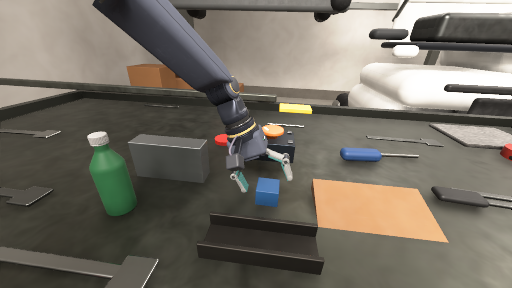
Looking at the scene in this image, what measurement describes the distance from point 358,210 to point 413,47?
1756mm

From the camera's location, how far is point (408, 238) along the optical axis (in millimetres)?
383

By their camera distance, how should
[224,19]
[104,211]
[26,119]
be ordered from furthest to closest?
[224,19]
[26,119]
[104,211]

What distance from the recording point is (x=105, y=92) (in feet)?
3.762

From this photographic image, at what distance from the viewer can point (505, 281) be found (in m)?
0.318

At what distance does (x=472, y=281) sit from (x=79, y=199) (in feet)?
2.453

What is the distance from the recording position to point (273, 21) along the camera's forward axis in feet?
14.203

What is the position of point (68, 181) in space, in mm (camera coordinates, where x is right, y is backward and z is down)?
(-465, -500, 93)

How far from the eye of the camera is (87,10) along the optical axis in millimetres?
2922

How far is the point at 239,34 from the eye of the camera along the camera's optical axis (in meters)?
4.520

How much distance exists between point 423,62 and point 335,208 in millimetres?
5521

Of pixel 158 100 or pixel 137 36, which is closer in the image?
pixel 137 36

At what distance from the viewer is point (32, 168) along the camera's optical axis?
1.784ft

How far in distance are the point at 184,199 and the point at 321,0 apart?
2403mm

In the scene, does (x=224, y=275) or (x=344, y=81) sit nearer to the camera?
(x=224, y=275)

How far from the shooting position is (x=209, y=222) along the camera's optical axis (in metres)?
0.402

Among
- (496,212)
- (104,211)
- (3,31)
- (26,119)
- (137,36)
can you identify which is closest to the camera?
(137,36)

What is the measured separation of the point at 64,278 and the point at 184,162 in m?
0.269

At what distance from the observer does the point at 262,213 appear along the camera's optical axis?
42.7 cm

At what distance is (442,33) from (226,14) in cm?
397.0

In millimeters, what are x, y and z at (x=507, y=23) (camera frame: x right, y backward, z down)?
(1966, -1576, -942)

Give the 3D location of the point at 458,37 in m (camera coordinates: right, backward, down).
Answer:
(1.662, -1.654, -0.874)

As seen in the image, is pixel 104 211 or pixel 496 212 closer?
pixel 104 211
